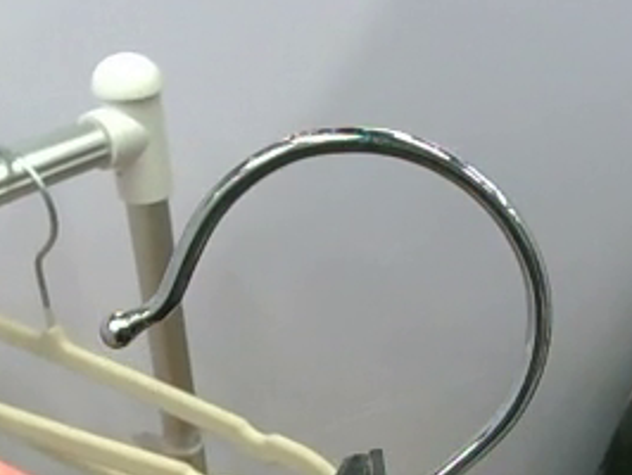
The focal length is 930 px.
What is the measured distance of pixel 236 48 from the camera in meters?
0.622

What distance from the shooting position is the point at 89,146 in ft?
1.341

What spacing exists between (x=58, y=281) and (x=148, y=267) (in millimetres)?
180

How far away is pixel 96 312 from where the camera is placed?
2.082 feet

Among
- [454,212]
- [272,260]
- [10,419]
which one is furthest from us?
[454,212]

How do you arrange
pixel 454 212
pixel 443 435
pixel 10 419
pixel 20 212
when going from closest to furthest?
1. pixel 10 419
2. pixel 20 212
3. pixel 454 212
4. pixel 443 435

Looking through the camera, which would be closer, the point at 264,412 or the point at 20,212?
the point at 20,212

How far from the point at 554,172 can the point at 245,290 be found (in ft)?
0.894

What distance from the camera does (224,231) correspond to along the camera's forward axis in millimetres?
654

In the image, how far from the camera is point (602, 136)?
2.510ft

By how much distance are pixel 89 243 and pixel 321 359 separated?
0.655 feet

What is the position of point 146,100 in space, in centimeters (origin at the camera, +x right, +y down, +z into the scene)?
(-7.2, -5.7, 42.1)

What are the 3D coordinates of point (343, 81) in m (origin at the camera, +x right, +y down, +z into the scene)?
(0.020, -0.104, 0.658)

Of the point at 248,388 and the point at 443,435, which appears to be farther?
the point at 443,435

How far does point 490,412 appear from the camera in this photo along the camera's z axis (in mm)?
806

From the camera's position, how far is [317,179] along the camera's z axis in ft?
2.203

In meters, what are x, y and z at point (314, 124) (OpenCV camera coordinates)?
(0.000, -0.075, 0.658)

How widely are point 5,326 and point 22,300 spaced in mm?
182

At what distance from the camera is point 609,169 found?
2.555 ft

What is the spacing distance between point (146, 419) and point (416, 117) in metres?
0.292

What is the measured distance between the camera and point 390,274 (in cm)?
72.0

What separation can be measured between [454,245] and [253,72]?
21.5 centimetres

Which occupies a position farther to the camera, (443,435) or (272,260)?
(443,435)
